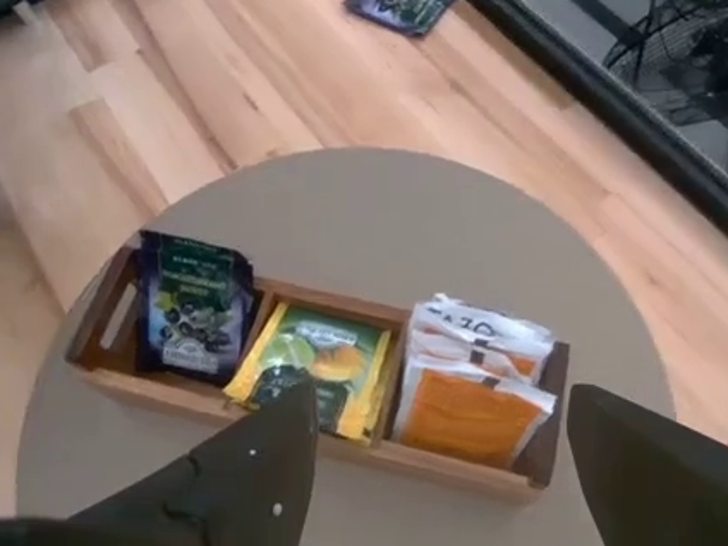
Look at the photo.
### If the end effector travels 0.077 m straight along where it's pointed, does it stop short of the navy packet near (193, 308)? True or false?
True.

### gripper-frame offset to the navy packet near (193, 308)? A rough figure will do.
Move the gripper 5 in to the left, 2 in down and 7 in forward.

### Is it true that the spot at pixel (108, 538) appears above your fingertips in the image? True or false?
False.

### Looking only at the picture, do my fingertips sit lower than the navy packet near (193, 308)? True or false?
True.

